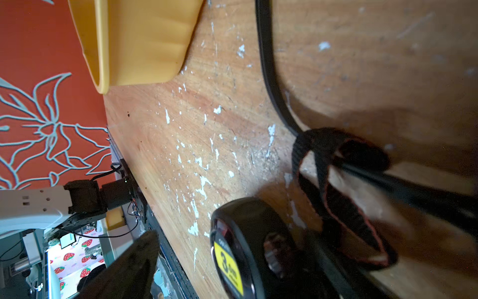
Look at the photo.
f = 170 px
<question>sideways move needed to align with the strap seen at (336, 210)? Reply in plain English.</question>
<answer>For the strap seen at (336, 210): 47 mm to the right.</answer>
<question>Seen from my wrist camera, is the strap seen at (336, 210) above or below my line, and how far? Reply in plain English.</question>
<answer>A correction of 29 mm up.</answer>
